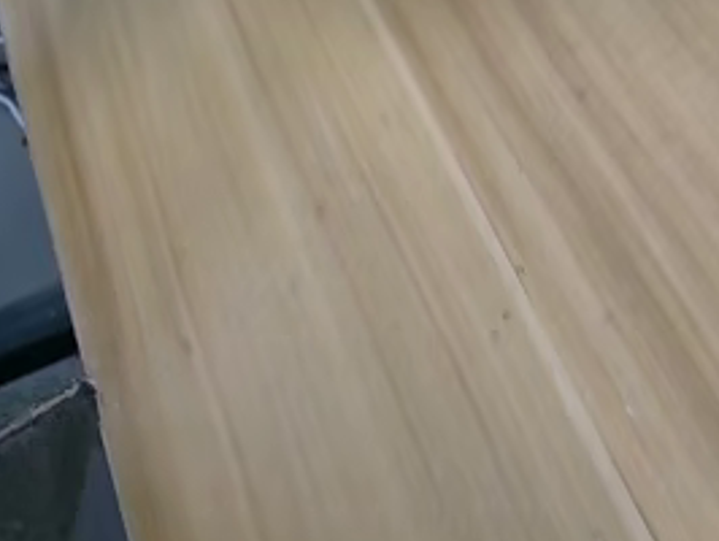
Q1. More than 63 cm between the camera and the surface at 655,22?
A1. nope

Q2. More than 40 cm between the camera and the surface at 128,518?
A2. nope

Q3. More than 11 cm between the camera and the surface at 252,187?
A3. yep

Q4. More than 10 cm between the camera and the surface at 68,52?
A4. yep

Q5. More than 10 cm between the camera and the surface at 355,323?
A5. yep

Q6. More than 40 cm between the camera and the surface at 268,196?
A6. nope

